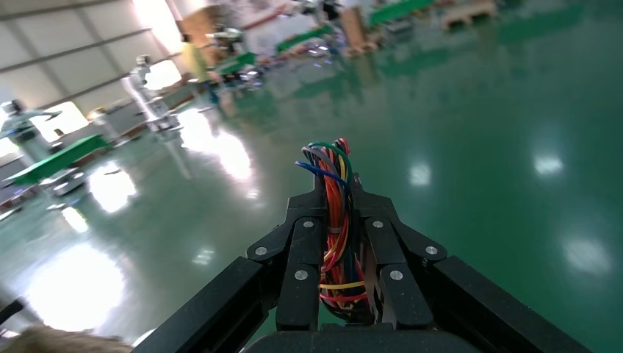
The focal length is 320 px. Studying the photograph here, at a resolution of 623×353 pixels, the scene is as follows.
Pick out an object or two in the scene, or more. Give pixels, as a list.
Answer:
- wires [334,220]

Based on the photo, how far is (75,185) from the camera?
5419mm

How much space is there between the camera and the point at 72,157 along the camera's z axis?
4.924 meters
